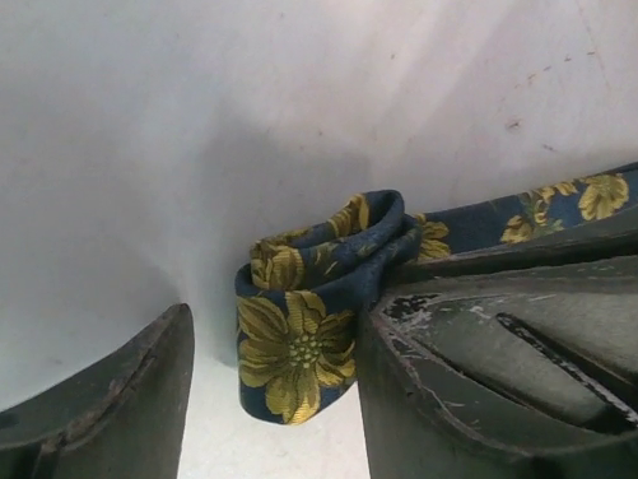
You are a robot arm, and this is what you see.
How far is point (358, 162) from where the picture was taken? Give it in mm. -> I'd say 180 mm.
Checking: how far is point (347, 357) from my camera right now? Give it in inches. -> Point (347, 357) sits about 5.8 in away.
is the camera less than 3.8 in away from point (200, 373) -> No
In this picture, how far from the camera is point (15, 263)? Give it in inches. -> Estimated at 4.7 in.
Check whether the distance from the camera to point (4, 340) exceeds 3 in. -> Yes
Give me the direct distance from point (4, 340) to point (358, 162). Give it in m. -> About 0.115 m apart.
